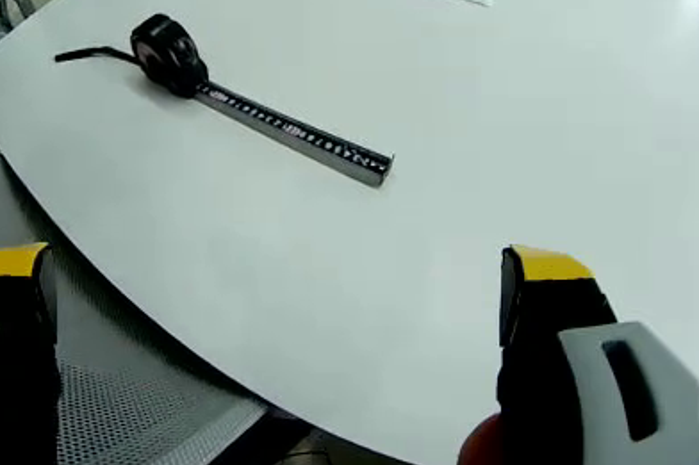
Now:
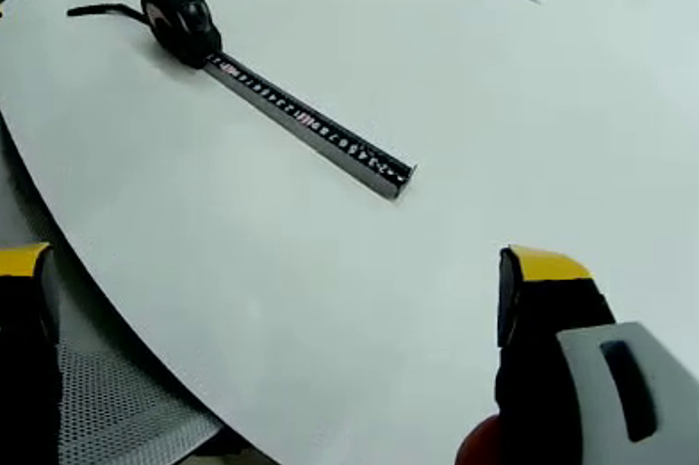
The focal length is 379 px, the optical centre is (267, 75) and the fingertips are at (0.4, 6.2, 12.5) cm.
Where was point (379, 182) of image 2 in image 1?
[364, 174]
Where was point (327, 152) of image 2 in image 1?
[315, 155]
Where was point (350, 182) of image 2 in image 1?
[338, 178]
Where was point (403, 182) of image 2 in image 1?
[385, 171]
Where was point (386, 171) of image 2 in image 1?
[368, 164]
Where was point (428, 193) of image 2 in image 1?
[409, 177]
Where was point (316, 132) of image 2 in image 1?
[304, 140]
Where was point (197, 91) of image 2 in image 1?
[189, 118]
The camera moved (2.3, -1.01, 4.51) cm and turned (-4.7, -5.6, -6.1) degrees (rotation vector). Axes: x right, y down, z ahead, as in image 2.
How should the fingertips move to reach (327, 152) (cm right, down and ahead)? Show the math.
In image 1: (315, 155)
Lens distortion: small
Corrected for the turn = (315, 155) rotated by (4.7, 5.6, 6.1) degrees = (345, 131)
Parallax in y = 131 - 152 = -21 px
Pixels from centre = 131 - 75 = 56 px
Depth = (focal length * move down - pixels from centre * move ahead) / parallax = (379 * (-1.01) - 56 * 4.51) / (-21) = (-382.79 - 252.56) / (-21) = -635.35 / (-21) = 30.3 cm
Right of the camera ~ 4.9 cm
Down from the camera ~ 6.3 cm
Offset = (right, down, depth) - fingertips = (4.9, 6.3, 30.3) - (0.4, 6.2, 12.5) = (4.5, 0.1, 17.8) cm
Between the fingers? no
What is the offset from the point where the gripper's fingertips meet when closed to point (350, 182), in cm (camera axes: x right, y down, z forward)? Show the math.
In image 1: (338, 178)
Lens distortion: small
Corrected for the turn = (338, 178) rotated by (4.7, 5.6, 6.1) degrees = (365, 156)
Parallax in y = 156 - 182 = -26 px
Pixels from centre = 156 - 75 = 81 px
Depth = (focal length * move down - pixels from centre * move ahead) / parallax = (379 * (-1.01) - 81 * 4.51) / (-26) = (-382.79 - 365.31) / (-26) = -748.1 / (-26) = 28.8 cm
Right of the camera ~ 6.6 cm
Down from the camera ~ 8.5 cm
Offset = (right, down, depth) - fingertips = (6.6, 8.5, 28.8) - (0.4, 6.2, 12.5) = (6.2, 2.3, 16.3) cm
Between the fingers? no
